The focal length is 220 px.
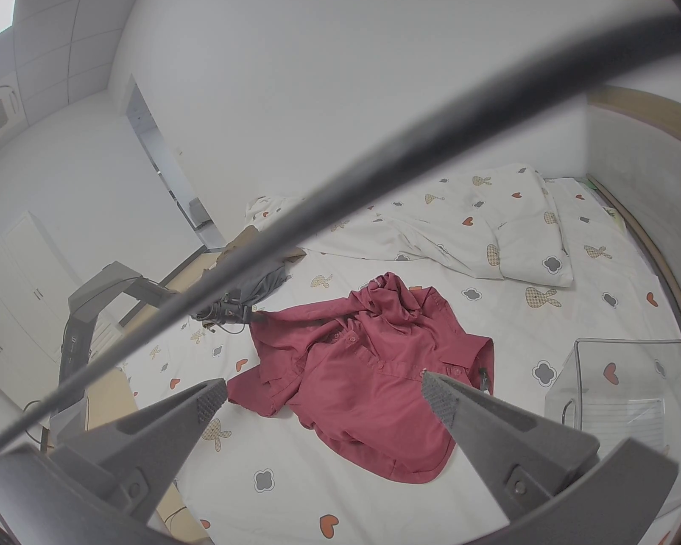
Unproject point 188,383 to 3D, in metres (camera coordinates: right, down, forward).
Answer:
(-0.465, 0.343, 0.541)

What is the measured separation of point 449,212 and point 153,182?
3.652 meters

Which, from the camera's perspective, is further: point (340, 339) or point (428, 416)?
point (340, 339)

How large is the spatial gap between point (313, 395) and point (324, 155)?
1193 mm

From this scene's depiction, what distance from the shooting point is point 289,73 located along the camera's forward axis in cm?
90.2

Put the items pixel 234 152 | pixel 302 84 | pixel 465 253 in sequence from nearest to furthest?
pixel 465 253 → pixel 302 84 → pixel 234 152

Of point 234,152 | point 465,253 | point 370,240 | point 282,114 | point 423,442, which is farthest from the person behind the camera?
point 234,152

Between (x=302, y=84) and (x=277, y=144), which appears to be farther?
(x=277, y=144)

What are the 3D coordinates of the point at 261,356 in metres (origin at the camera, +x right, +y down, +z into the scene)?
(-0.203, 0.219, 0.527)

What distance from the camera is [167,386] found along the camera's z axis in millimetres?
553

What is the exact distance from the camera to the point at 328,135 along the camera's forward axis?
107.1 cm

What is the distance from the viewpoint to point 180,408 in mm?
56

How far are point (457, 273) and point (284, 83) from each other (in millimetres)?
1264

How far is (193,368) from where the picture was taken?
58.8 centimetres

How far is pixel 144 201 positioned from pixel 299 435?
354.5 centimetres

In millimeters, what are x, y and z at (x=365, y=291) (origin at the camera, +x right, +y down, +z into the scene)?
(59, 45, 519)

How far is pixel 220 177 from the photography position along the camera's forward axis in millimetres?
1689

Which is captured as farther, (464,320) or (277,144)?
(277,144)

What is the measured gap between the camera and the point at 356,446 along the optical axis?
0.303 meters

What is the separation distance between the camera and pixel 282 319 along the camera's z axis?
56.5 cm

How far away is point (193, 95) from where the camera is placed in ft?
3.931

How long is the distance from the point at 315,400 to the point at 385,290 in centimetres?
25.1

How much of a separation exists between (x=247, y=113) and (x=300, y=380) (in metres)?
1.554
